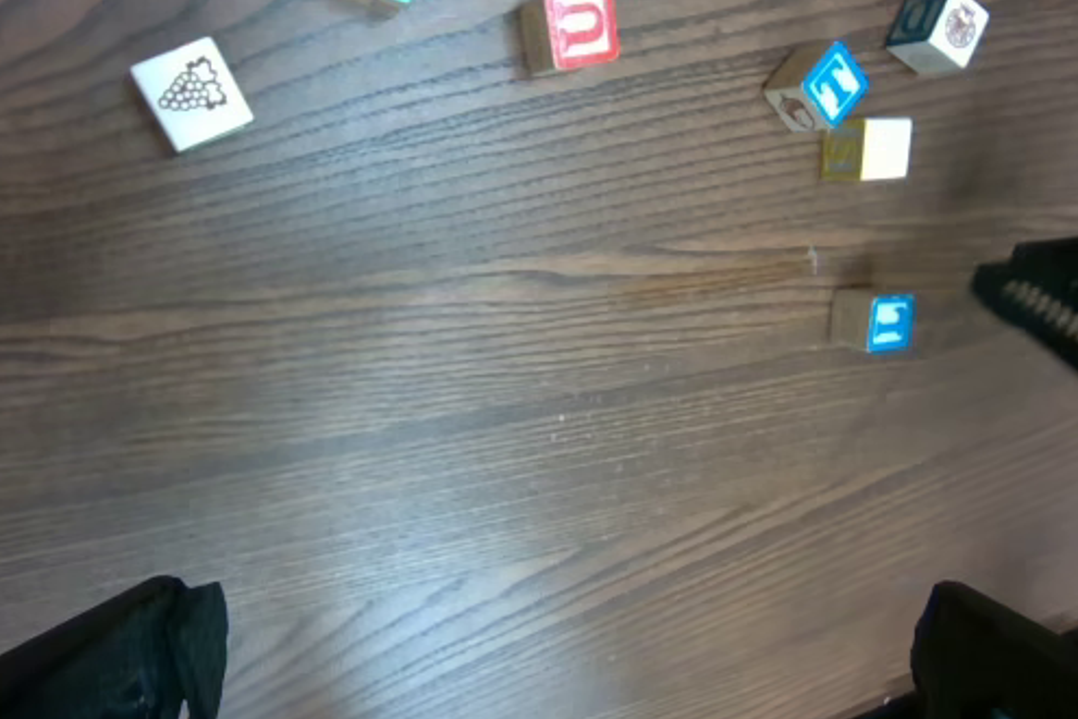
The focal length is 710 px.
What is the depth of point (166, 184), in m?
0.279
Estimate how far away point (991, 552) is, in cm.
53.6
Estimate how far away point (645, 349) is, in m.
0.378
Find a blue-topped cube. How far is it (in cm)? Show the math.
Pixel: (815, 86)
Opposite edges: (788, 58), (846, 117)
Span in pixels = √((846 - 788)² + (117 - 58)²) = 83 px
Real span ≈ 4.1 cm
Depth = focal length · real span / span in pixels = 710 · 4.1 / 83 = 35.1 cm
